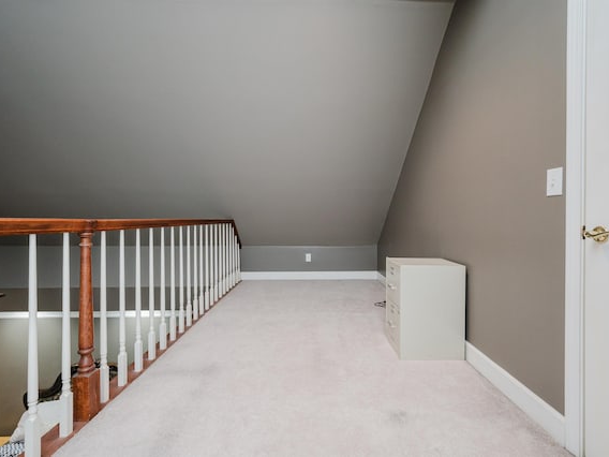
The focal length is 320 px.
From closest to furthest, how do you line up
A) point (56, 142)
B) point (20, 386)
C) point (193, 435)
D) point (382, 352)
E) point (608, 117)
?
point (608, 117) → point (193, 435) → point (382, 352) → point (56, 142) → point (20, 386)

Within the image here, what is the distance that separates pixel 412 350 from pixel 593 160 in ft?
4.23

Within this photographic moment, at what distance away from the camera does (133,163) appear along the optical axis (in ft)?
11.6

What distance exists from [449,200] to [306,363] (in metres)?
1.43

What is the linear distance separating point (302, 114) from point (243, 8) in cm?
97

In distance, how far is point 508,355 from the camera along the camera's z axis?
1516mm

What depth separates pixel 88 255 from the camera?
4.46 feet

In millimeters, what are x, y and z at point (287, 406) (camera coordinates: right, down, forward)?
(-73, 781, 1417)

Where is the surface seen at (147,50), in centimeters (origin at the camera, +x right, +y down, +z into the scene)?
(-129, -146, 264)

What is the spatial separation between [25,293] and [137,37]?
4.14 meters

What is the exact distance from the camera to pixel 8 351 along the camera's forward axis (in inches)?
168

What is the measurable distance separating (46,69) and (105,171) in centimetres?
110

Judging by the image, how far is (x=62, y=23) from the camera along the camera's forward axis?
2511 mm

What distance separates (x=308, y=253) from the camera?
4.84 metres

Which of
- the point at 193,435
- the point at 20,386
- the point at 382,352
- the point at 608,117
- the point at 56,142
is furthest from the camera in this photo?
the point at 20,386

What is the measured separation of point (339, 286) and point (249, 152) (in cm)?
206

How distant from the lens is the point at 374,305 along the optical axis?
325 cm

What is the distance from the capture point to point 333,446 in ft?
3.81

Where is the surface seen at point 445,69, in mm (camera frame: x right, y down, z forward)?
(1033, -1167, 2361)

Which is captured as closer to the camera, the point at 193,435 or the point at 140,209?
the point at 193,435

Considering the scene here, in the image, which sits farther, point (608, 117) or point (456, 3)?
point (456, 3)

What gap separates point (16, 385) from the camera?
13.3 ft
